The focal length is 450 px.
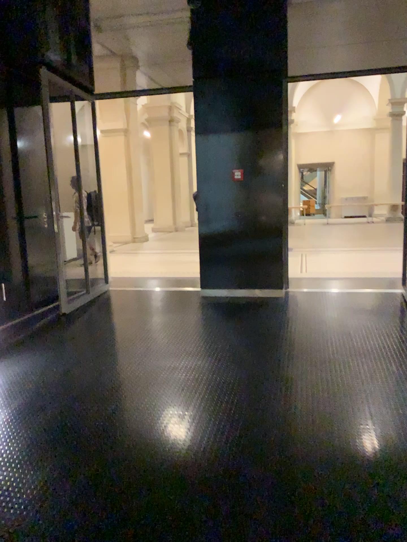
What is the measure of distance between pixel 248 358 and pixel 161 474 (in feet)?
5.02

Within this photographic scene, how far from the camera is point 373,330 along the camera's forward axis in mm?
4148

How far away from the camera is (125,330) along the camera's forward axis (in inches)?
180

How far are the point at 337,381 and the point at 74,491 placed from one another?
6.19ft

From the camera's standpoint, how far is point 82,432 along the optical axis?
2727 mm

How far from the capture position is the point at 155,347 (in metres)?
4.04

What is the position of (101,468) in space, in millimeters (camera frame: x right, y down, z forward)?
(-542, 1050, 2383)

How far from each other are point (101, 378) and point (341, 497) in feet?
6.50

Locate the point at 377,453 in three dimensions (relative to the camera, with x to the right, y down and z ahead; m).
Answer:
(0.92, 0.98, 2.40)

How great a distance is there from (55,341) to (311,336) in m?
2.47

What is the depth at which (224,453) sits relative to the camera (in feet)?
8.09

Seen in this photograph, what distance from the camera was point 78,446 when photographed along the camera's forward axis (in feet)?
8.46

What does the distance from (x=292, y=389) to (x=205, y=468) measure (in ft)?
3.29

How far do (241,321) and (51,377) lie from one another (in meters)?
1.91

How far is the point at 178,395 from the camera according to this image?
3109mm

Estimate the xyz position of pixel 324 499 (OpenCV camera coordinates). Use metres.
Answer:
(0.55, 1.06, 2.08)

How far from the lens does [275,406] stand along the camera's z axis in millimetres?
2918

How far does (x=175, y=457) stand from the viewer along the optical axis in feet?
8.02
